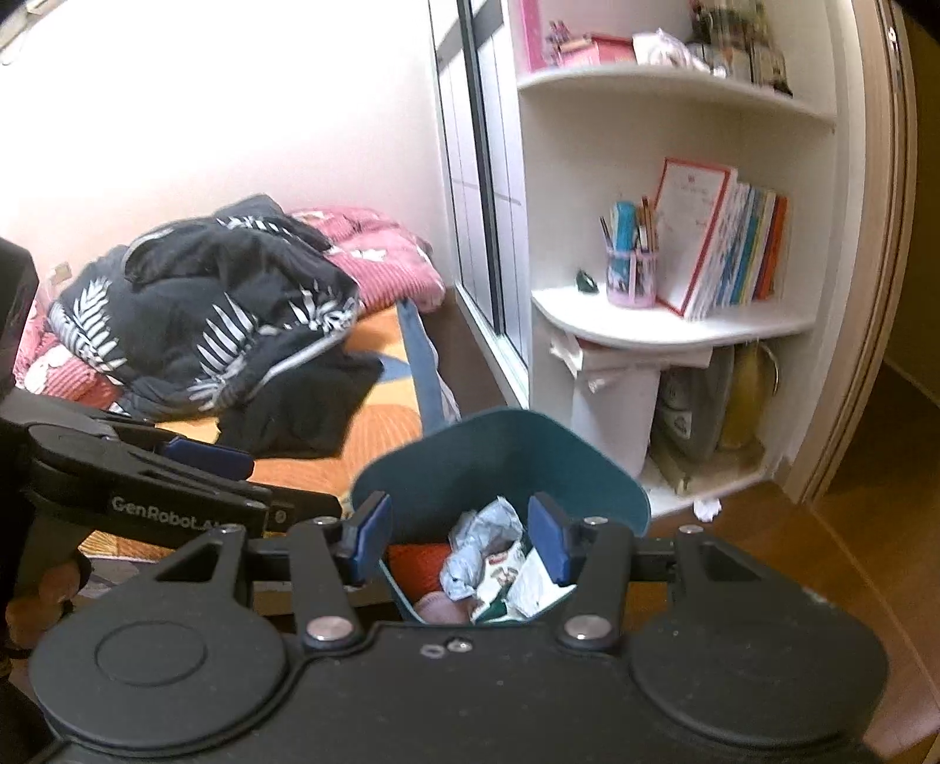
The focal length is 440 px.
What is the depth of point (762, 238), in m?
0.66
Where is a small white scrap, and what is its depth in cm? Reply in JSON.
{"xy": [705, 509], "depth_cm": 83.3}
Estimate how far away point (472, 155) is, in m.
1.16
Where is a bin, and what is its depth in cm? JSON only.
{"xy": [499, 447], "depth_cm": 48.5}
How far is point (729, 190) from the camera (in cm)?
56.2
